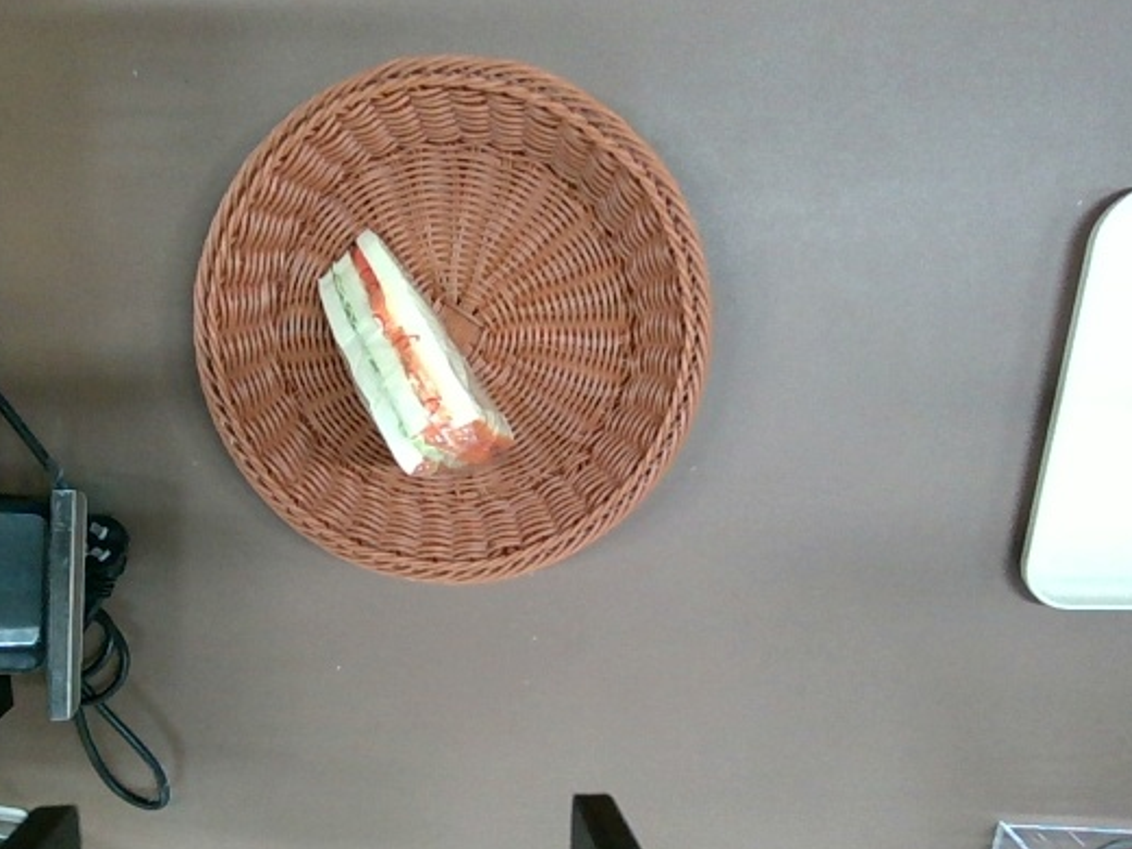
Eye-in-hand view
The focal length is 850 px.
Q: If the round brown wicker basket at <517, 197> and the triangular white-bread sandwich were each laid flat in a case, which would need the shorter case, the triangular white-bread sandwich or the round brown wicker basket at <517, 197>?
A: the triangular white-bread sandwich
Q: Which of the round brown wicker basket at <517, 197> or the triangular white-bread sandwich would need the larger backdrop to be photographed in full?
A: the round brown wicker basket
